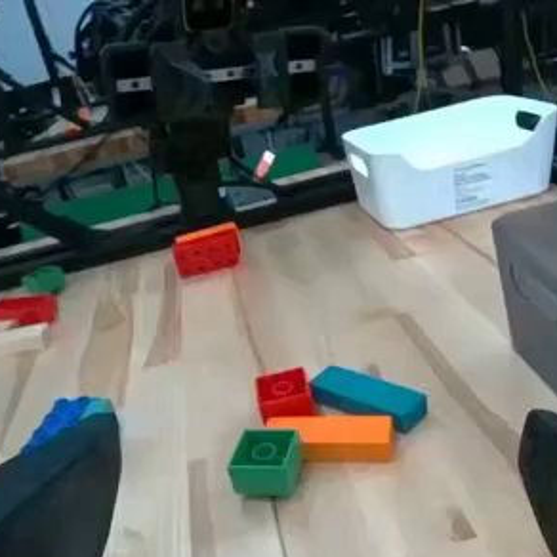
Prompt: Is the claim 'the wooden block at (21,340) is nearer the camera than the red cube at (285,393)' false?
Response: yes

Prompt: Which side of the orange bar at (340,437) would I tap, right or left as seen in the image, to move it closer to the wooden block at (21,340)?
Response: right

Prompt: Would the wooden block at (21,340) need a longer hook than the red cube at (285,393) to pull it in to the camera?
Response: yes

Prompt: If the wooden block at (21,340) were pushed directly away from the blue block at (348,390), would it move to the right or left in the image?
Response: left

